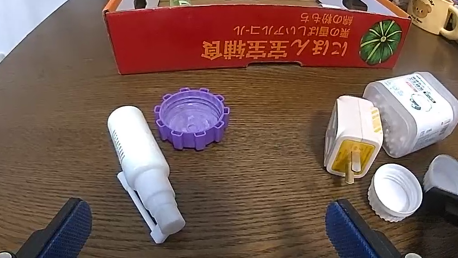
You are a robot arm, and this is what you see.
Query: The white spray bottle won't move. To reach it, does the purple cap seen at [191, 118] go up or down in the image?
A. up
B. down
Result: B. down
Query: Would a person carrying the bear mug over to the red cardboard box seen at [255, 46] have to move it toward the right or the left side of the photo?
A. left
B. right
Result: A. left
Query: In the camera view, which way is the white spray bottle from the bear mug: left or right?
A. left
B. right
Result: A. left
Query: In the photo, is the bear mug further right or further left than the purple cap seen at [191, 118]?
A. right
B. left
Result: A. right
